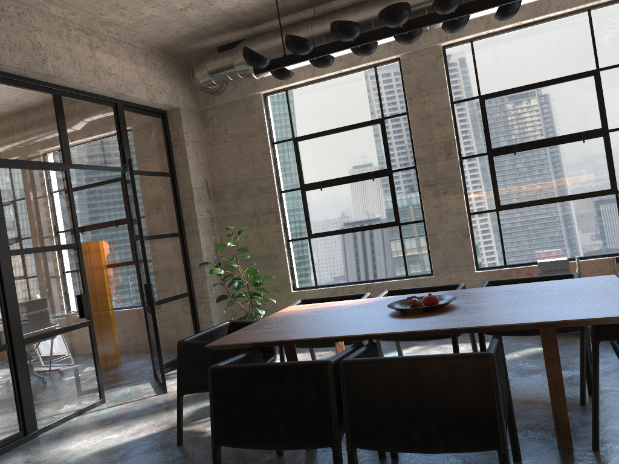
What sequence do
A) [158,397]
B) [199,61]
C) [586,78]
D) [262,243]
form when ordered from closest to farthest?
[158,397]
[586,78]
[199,61]
[262,243]

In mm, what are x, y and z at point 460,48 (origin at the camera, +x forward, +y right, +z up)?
(5893, 1665, 2023)

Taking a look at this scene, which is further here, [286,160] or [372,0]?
[286,160]

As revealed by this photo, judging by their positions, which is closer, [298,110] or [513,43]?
[513,43]

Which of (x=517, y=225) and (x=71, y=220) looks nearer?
(x=71, y=220)

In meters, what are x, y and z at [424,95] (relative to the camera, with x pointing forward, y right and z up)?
(6.00, 1.29, 1.53)

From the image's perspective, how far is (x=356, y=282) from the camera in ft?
21.3

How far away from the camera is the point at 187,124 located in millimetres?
6796

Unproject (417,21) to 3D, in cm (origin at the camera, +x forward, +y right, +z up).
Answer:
(333, 67, 131)

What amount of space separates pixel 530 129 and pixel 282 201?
2.99 metres

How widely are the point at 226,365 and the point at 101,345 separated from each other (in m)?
4.71

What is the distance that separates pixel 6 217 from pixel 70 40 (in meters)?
1.85

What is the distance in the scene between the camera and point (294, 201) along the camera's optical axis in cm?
675

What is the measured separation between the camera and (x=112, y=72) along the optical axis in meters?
5.63

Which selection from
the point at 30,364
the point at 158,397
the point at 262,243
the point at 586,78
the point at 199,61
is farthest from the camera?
the point at 262,243

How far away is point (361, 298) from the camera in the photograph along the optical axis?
451 centimetres

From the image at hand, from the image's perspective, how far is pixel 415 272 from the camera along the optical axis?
6.23 metres

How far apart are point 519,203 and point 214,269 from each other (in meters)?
3.51

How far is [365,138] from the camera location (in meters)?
6.35

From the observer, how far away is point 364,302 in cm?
401

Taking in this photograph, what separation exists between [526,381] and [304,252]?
10.9 ft

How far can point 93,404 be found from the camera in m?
5.07

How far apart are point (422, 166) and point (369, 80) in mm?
1205
